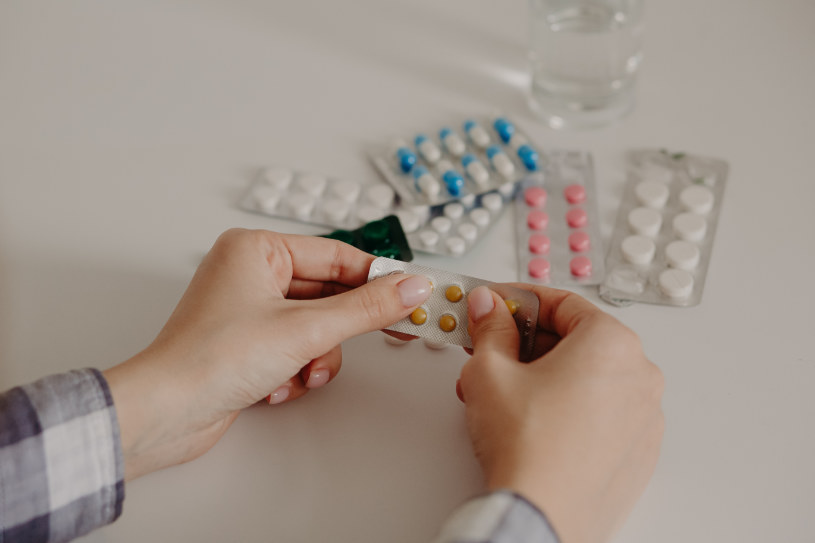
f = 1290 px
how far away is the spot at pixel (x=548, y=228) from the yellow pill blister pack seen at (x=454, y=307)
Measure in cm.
11.5 centimeters.

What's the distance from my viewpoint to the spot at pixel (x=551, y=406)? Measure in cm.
51.9 centimeters.

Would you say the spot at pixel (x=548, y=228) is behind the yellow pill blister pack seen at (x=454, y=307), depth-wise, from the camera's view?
Yep.

